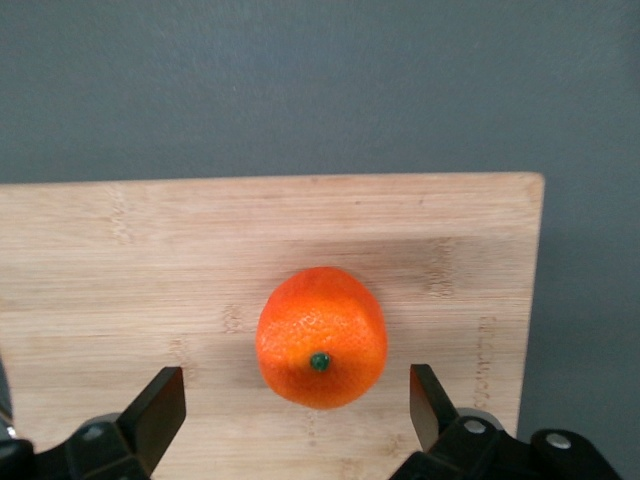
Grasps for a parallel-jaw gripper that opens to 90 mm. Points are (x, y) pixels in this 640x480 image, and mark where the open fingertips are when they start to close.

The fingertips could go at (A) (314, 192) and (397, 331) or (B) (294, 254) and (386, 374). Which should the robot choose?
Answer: B

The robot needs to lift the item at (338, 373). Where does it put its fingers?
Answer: [[239, 331], [402, 330]]

